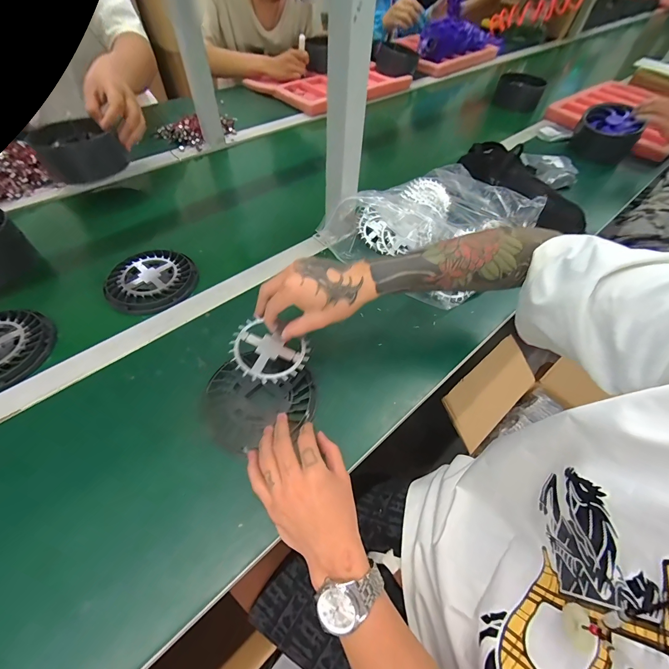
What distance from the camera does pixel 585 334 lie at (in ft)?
1.001

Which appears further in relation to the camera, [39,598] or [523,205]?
[523,205]

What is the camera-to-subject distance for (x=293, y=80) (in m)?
1.075

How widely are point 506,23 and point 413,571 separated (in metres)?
2.700

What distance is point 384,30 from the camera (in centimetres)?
135.3

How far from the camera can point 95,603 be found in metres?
0.279

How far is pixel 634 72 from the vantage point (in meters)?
1.306

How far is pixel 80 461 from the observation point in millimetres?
352

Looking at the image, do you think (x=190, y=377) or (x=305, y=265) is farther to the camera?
(x=190, y=377)

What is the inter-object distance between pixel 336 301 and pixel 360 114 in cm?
29.4

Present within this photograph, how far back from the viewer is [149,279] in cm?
50.0

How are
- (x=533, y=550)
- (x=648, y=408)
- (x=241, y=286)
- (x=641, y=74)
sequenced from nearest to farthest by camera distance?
(x=648, y=408), (x=533, y=550), (x=241, y=286), (x=641, y=74)

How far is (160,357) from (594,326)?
48.6 cm

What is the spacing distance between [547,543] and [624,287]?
10.12 inches

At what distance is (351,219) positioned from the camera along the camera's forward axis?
59.4 centimetres

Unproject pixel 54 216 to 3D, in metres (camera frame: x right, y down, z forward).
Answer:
(-0.627, -0.265, 0.726)

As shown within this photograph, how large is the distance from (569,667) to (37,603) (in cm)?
43.5

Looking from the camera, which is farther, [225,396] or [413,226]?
[413,226]

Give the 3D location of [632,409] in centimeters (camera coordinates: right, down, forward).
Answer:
(21.7, 5.4, 23.6)

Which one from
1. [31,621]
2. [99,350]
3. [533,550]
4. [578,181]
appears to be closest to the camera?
[31,621]

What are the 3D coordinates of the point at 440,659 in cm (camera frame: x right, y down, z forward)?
(10.7, 33.0, 32.9)

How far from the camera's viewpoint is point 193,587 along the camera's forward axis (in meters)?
0.287

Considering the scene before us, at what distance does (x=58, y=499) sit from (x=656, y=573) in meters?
0.501
